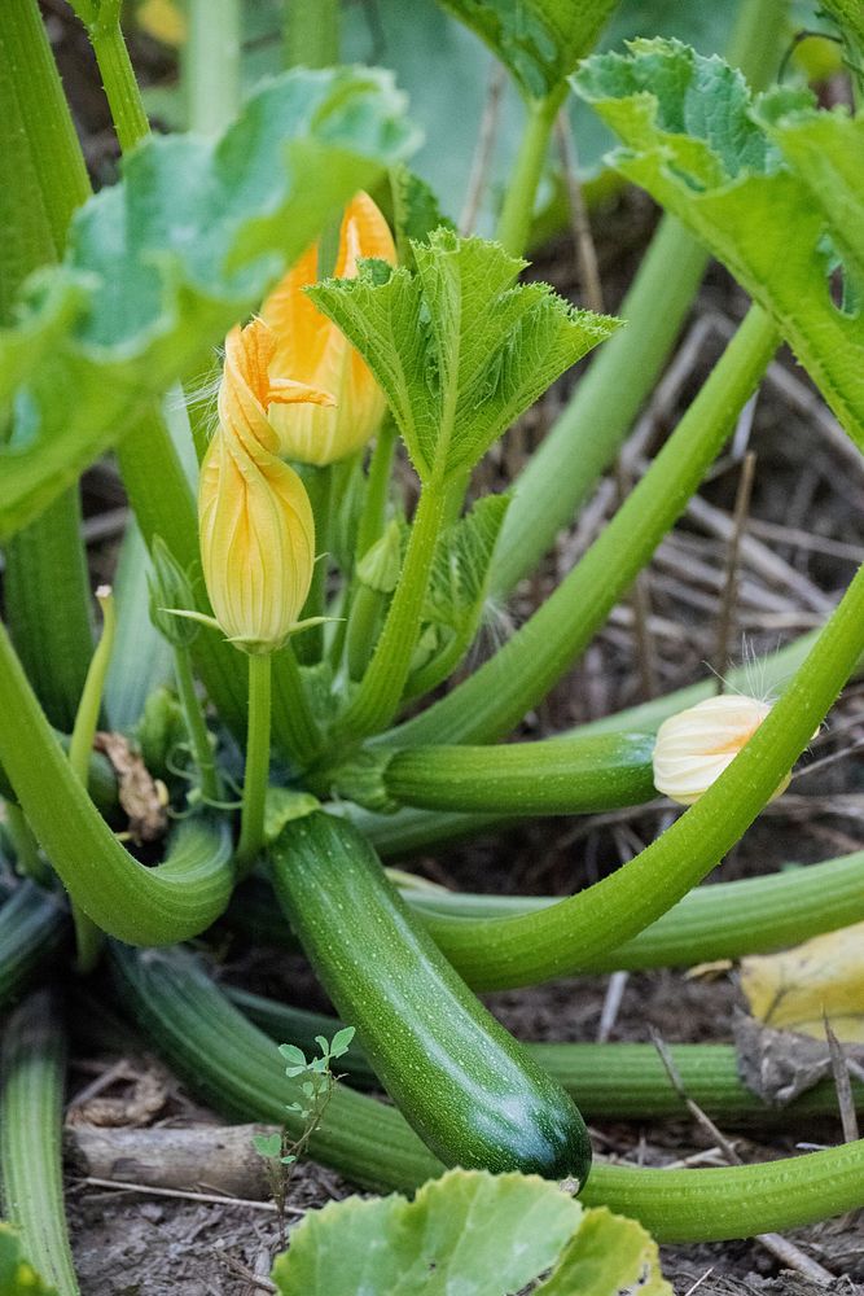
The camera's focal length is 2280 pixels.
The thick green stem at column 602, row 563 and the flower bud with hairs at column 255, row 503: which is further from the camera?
That's the thick green stem.

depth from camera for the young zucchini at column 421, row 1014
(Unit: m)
Estimated at 0.81 meters.

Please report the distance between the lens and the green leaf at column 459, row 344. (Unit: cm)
I'd say 76 centimeters.

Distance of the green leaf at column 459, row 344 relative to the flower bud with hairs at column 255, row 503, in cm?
Just about 9 centimeters.

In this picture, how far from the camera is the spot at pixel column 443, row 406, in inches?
Its depth is about 31 inches.

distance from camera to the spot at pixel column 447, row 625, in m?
Roughly 0.88 meters.

